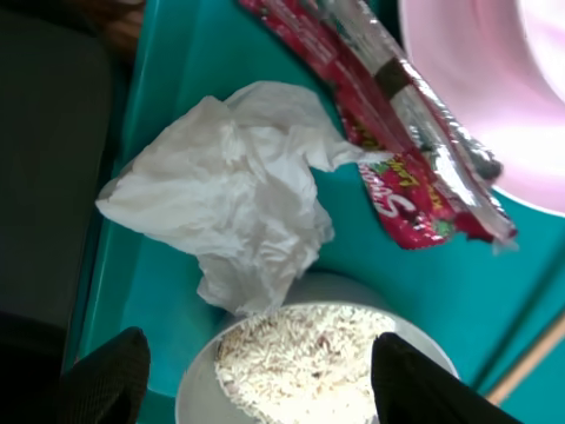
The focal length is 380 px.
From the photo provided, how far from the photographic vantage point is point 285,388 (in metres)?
0.19

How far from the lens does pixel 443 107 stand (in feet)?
0.41

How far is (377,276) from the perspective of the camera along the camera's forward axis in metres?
0.19

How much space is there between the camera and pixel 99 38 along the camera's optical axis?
6.04 inches

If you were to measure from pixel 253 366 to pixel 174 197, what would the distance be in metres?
0.10

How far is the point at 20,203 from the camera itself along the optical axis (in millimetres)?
175

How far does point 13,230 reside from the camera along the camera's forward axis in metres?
0.18

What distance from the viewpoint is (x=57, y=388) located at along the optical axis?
6.1 centimetres

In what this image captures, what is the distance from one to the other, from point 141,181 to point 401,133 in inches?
3.56

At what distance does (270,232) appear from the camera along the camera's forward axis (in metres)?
0.13

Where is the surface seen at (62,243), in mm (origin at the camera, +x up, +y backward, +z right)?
(-15, -182, -109)

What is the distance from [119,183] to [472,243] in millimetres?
159

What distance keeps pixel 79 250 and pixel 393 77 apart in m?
0.16

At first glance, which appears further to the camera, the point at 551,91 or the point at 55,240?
the point at 55,240

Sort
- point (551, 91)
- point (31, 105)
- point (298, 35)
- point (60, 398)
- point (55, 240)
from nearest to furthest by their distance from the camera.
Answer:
point (60, 398)
point (551, 91)
point (298, 35)
point (31, 105)
point (55, 240)

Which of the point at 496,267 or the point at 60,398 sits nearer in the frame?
the point at 60,398

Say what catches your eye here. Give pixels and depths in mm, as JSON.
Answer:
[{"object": "rice bowl", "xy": [192, 383], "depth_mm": 174}]

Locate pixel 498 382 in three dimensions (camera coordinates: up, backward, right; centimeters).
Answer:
(-8.6, -19.7, 10.9)
